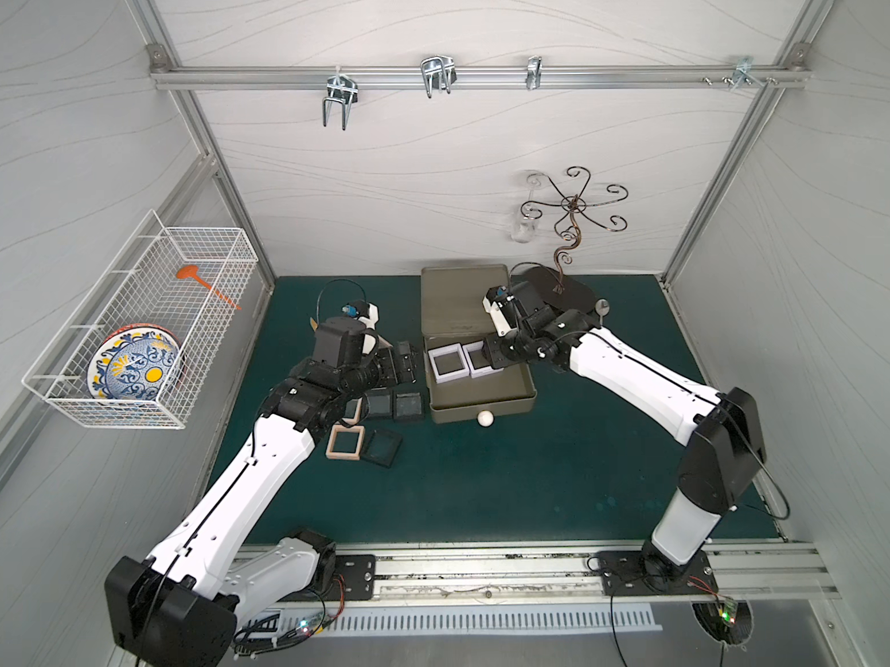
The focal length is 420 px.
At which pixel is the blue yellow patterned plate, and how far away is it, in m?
(132, 361), 0.633 m
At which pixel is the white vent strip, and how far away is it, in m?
(266, 623), 0.731 m
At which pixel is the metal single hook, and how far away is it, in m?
(534, 74), 0.799 m
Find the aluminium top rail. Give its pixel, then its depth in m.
(534, 74), 0.799 m
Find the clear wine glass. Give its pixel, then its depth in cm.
(532, 181), 97.4 cm
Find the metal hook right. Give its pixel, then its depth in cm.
(743, 69), 78.0 cm
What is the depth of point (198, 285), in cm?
78.6
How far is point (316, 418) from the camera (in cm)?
51.2
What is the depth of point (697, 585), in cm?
73.8
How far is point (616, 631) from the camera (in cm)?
69.4
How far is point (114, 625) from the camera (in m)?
0.398
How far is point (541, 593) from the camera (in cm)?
74.1
